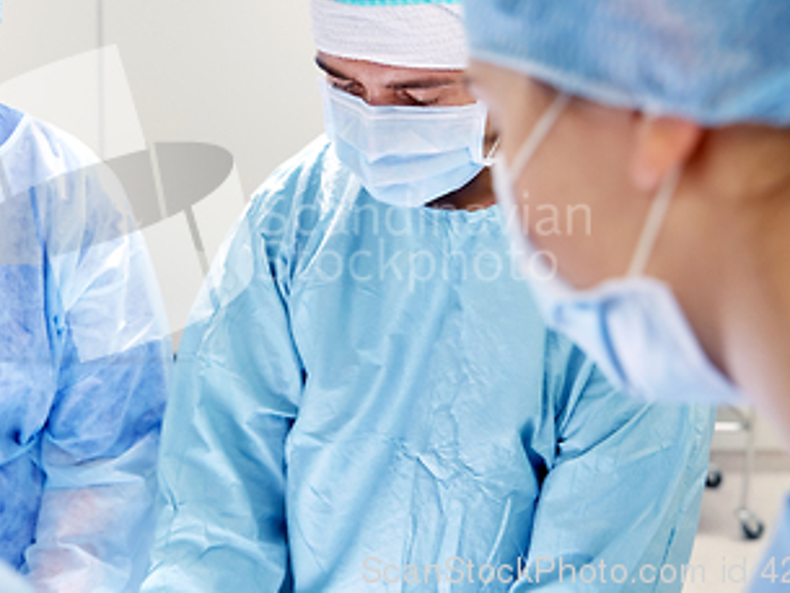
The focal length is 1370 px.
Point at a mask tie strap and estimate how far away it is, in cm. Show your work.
Location: (654, 223)
Opposite edges: (633, 275), (677, 167)
Size in the image = √((677 − 633)² + (275 − 167)²) = 117 px
True size ≈ 5.9 cm
Depth = focal length × true size / size in the image = 1370 × 5.9 / 117 = 69.1 cm
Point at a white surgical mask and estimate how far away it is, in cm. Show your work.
Location: (617, 306)
Opposite edges: (501, 161), (692, 400)
Size in the image = √((692 − 501)² + (400 − 161)²) = 306 px
True size ≈ 16.1 cm
Depth = focal length × true size / size in the image = 1370 × 16.1 / 306 = 72.1 cm
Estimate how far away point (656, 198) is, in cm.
68.0
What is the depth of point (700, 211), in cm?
66.7
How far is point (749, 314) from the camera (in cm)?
65.2
